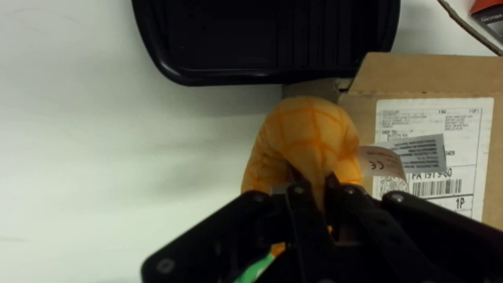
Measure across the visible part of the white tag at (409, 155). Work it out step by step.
True size ≈ 2.5 cm
Edge pixels: (407, 138), (411, 172)
Apparent size = √((411 - 407)² + (172 - 138)²) = 34 px
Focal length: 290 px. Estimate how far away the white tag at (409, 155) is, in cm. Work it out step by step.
Distance from the camera = focal length × true size / apparent size = 290 × 2.5 / 34 = 21.3 cm
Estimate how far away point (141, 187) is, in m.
0.273
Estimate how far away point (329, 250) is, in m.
0.084
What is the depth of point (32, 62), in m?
0.237
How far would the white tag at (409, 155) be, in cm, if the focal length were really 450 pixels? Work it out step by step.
Distance from the camera = focal length × true size / apparent size = 450 × 2.5 / 34 = 33.1 cm
